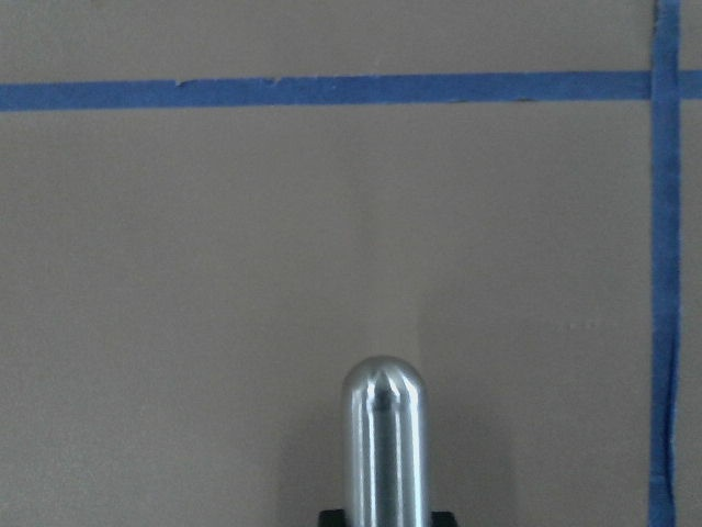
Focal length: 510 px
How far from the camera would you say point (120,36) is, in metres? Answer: 0.179 m
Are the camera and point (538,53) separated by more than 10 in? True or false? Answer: False
